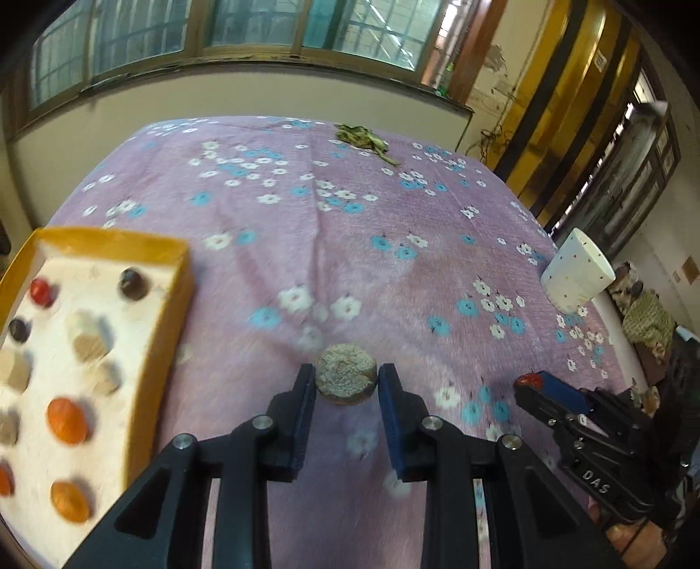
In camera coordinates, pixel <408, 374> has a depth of 19.9 centimetres.
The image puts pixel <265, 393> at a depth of 16.6 centimetres.
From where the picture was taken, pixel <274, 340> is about 18.9 centimetres away.
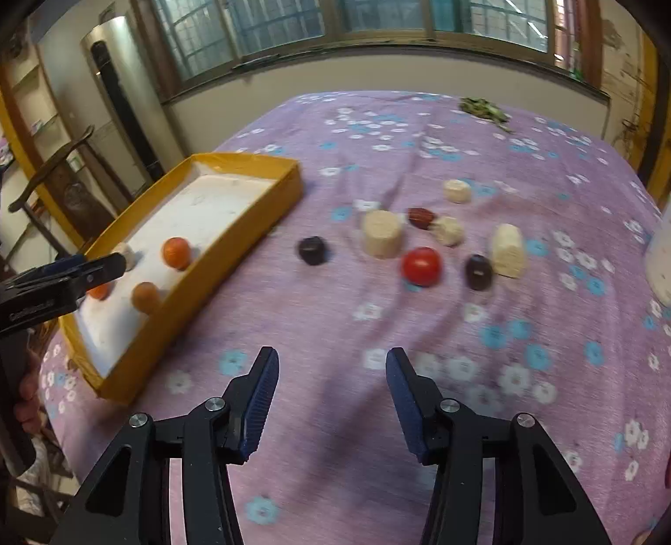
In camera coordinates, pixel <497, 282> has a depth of 18.8 centimetres.
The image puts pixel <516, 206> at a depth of 23.9 centimetres.
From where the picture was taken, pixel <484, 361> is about 15.3 centimetres away.
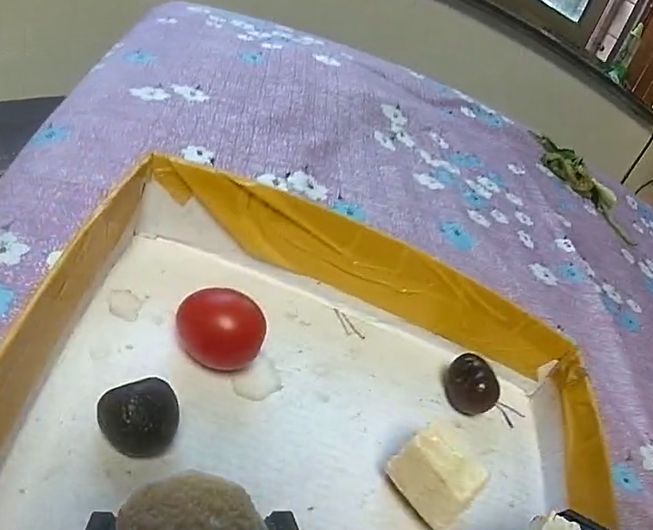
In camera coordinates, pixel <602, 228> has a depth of 54.0 centimetres.
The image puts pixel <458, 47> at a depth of 121.1 centimetres.
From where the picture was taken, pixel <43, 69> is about 113.6 centimetres away.
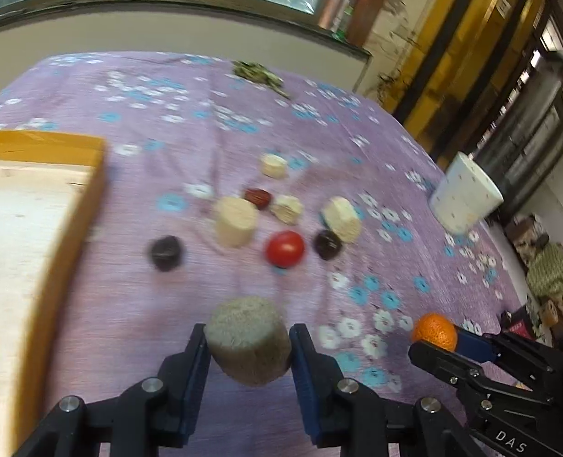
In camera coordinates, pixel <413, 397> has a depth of 18.5 centimetres.
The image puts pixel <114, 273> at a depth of 16.9 centimetres.
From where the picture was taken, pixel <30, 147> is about 18.2 centimetres away.
